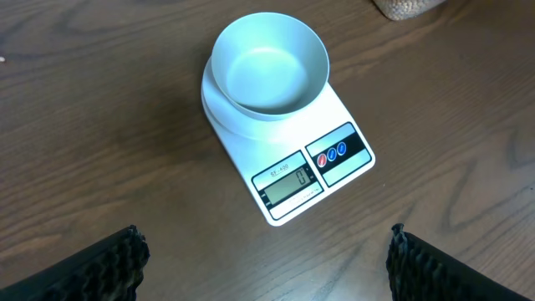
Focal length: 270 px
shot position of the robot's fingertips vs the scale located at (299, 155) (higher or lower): lower
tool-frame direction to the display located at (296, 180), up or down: down
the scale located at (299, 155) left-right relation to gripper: right
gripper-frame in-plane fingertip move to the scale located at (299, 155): 3.5 centimetres to the right / 7.2 centimetres down
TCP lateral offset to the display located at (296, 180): 3.1 centimetres to the right
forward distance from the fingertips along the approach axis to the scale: 21.1 centimetres
